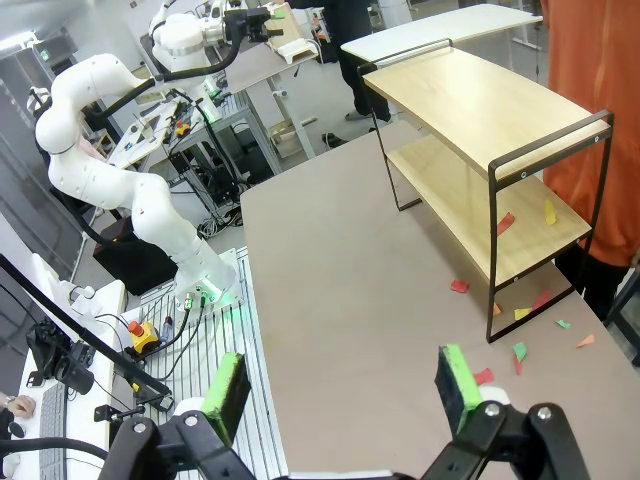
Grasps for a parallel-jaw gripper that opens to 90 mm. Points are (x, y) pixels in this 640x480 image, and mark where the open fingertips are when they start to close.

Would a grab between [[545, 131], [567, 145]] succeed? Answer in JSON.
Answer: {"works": true}

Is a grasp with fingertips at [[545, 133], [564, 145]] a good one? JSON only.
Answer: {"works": true}

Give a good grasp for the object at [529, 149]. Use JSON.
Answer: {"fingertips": [[536, 135], [558, 151]]}

